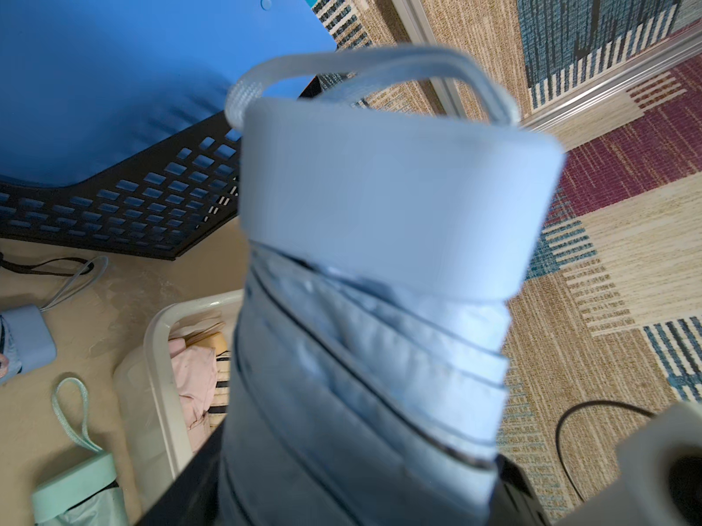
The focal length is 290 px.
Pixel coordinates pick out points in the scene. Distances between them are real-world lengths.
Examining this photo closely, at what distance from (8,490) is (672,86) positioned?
100.8cm

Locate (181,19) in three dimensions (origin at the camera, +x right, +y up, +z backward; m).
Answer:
(-0.116, 0.155, -0.190)

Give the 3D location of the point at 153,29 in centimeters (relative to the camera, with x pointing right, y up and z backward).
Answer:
(-13.4, 14.8, -18.7)

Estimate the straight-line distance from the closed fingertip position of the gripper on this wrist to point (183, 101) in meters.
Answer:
0.257

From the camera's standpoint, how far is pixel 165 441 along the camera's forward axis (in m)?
0.196

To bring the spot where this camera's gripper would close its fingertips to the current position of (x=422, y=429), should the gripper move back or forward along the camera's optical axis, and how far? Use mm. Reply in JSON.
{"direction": "back", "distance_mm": 42}

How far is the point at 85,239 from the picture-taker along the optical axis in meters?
0.292

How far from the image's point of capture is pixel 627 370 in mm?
508

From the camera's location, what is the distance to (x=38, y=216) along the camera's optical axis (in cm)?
24.4

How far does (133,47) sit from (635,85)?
2.629 feet

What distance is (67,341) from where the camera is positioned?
27.4cm

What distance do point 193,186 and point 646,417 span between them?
2.305 feet

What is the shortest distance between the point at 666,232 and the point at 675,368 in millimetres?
203

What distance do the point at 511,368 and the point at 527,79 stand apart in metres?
0.517

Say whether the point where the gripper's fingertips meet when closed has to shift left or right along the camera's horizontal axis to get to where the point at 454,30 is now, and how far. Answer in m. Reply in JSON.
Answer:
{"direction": "right", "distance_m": 0.164}

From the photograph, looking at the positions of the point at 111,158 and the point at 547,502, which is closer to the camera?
the point at 111,158

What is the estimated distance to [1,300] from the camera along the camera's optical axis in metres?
0.244

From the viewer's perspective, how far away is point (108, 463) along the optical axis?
0.253 m

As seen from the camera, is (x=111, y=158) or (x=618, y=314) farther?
(x=618, y=314)

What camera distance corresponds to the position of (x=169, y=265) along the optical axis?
0.383 m

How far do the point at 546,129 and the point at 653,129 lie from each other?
0.162m

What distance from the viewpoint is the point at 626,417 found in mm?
499

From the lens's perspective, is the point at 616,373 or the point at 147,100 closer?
the point at 147,100

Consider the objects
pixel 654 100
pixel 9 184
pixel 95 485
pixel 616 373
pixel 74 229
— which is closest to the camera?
pixel 9 184

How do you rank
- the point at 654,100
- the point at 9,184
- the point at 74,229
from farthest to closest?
the point at 654,100 > the point at 74,229 > the point at 9,184

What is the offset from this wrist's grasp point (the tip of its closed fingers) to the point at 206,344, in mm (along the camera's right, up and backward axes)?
(-162, -40, -236)

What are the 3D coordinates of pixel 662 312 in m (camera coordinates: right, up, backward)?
(0.492, -0.073, -0.499)
